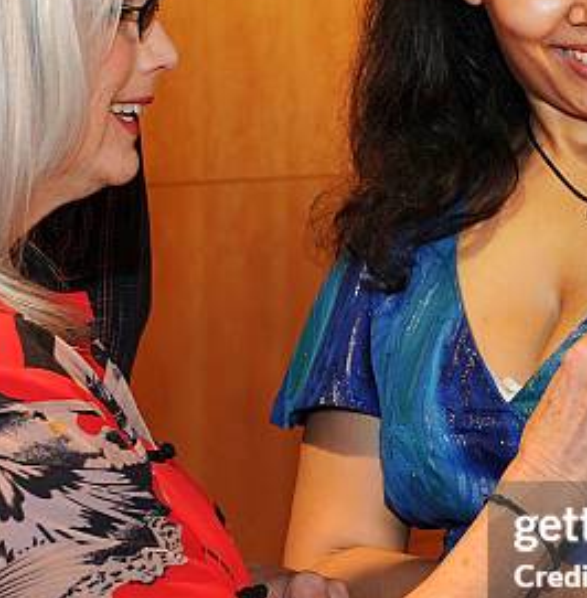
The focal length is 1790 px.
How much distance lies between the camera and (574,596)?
4.42 feet

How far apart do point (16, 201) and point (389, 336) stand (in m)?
0.54

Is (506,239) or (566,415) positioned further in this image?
(506,239)

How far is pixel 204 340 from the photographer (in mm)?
3368

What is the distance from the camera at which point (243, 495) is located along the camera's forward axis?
3304mm

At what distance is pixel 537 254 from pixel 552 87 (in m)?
0.14

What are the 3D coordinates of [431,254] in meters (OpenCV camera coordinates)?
(0.12, -0.04, 1.52)

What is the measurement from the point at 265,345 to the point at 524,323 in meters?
2.01

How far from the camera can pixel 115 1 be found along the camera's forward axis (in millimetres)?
1023

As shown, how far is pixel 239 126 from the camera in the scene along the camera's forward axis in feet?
11.3

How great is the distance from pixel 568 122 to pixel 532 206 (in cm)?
8

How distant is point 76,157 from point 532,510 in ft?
1.24

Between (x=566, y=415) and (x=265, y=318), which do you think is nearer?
(x=566, y=415)

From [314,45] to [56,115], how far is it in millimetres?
2509

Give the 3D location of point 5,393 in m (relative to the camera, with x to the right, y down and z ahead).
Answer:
(-0.15, 0.05, 0.93)

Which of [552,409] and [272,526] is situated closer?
[552,409]

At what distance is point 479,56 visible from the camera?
5.29ft

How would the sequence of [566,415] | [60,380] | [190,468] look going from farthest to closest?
1. [190,468]
2. [566,415]
3. [60,380]

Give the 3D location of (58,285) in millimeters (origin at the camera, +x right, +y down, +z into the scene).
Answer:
(-197, -11, 1508)

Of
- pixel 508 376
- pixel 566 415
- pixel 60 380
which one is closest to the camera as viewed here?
pixel 60 380

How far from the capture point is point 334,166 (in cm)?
354

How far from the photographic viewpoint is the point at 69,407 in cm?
95

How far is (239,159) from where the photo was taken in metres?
3.44
